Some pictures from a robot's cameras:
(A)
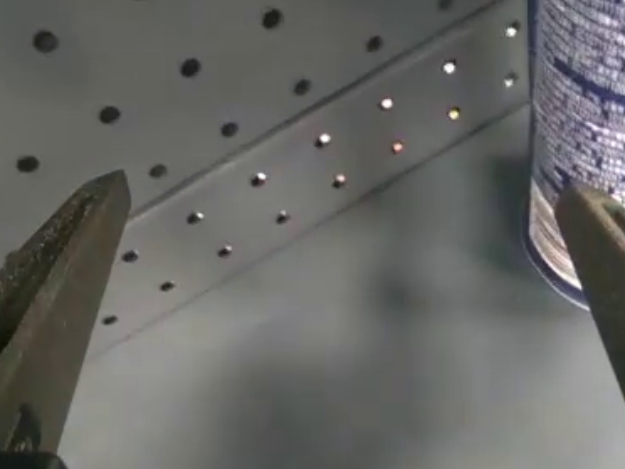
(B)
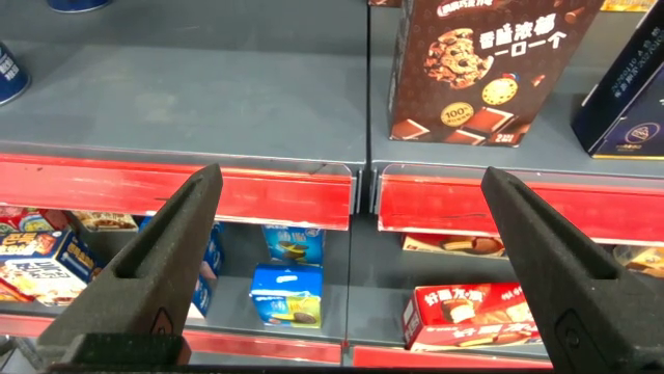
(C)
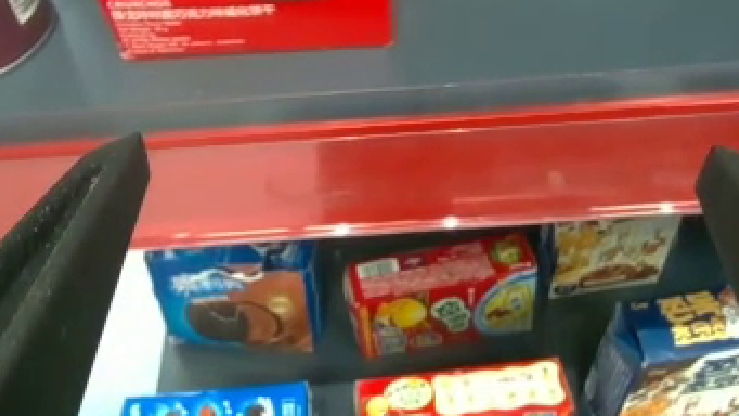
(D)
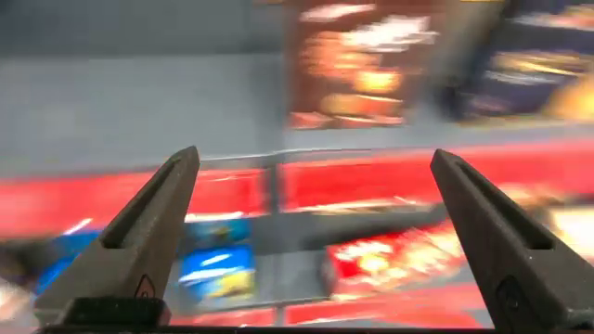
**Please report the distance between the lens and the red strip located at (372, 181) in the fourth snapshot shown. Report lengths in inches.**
9.5 inches

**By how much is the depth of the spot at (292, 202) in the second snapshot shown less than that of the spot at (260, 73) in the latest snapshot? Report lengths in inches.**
1.9 inches

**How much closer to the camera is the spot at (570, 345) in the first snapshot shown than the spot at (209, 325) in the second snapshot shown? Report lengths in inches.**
15.1 inches

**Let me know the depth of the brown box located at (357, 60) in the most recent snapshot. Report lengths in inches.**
7.9 inches

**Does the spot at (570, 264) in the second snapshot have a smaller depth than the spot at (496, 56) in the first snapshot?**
yes

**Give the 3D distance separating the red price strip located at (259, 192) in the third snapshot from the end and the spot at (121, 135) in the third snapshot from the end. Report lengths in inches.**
4.5 inches

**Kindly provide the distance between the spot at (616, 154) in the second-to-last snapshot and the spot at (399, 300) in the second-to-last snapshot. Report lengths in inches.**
13.0 inches

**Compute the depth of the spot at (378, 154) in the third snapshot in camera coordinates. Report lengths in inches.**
9.0 inches

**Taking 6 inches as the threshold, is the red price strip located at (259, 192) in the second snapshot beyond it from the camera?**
yes

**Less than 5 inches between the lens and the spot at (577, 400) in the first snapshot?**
no

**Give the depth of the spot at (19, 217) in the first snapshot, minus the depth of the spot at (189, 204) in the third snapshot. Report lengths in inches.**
-3.3 inches

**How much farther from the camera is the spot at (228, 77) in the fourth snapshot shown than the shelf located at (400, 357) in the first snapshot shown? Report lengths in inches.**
4.2 inches

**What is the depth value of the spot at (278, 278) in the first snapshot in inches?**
8.0 inches

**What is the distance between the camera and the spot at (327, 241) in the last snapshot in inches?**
24.5 inches

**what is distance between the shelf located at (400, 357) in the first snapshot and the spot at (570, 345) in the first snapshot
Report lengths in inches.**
2.0 inches

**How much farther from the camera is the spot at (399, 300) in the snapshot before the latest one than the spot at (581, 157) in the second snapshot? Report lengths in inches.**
12.1 inches

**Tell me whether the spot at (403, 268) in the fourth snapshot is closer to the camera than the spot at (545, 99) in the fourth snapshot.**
no

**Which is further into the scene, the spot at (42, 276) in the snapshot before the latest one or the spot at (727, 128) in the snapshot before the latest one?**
the spot at (727, 128) in the snapshot before the latest one

